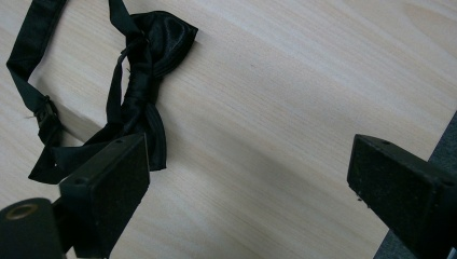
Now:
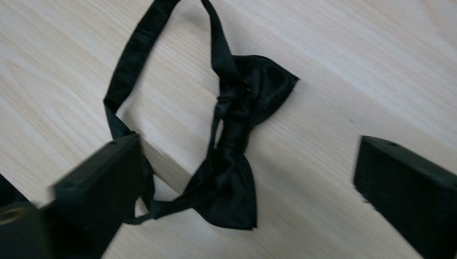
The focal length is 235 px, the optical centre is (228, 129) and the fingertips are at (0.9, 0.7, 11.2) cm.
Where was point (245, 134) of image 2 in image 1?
[152, 84]
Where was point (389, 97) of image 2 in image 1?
[283, 41]
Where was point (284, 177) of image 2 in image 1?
[194, 123]
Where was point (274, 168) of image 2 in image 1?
[185, 116]
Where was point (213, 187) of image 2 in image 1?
[122, 135]
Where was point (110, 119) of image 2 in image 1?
[19, 84]
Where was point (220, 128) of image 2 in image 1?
[126, 80]
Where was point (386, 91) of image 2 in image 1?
[280, 36]
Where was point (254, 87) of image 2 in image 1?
[156, 40]
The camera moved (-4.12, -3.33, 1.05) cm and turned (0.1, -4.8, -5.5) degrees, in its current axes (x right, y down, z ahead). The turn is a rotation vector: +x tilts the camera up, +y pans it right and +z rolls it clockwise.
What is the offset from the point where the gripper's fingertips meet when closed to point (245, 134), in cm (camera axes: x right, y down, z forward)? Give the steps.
Same point in image 1: (152, 84)
Lens distortion: small
Without the rotation = (152, 84) rotated by (-0.1, 4.8, 5.5) degrees = (178, 79)
Disparity in x = 178 − 245 = -67 px
Pixels from centre = 178 − 228 = -50 px
Depth = (focal length × move right − pixels from centre × move ahead) / disparity = (235 × (-4.12) − (-50) × 1.05) / (-67) = (-968.2 − (-52.5)) / (-67) = -915.7 / (-67) = 13.7 cm
Right of the camera = (x − centre x) × depth / focal length = (245 − 228) × 13.7 / 235 = 1.0 cm
Down from the camera = (y − centre y) × depth / focal length = (134 − 129) × 13.7 / 235 = 0.3 cm
Offset = (right, down, depth) − fingertips = (1.0, 0.3, 13.7) − (0.9, 0.7, 11.2) = (0.1, -0.4, 2.5) cm
Between the fingers? no
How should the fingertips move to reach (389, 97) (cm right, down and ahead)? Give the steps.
Same point in image 1: (283, 41)
Lens distortion: small
Without the rotation = (283, 41) rotated by (-0.1, 4.8, 5.5) degrees = (313, 46)
Disparity in x = 313 − 389 = -76 px
Pixels from centre = 313 − 228 = 85 px
Depth = (focal length × move right − pixels from centre × move ahead) / disparity = (235 × (-4.12) − 85 × 1.05) / (-76) = (-968.2 − 89.25) / (-76) = -1057.45 / (-76) = 13.9 cm
Right of the camera ≈ 9.7 cm
Down from the camera ≈ -1.9 cm
Offset = (right, down, depth) − fingertips = (9.7, -1.9, 13.9) − (0.9, 0.7, 11.2) = (8.8, -2.6, 2.7) cm
Between the fingers? no
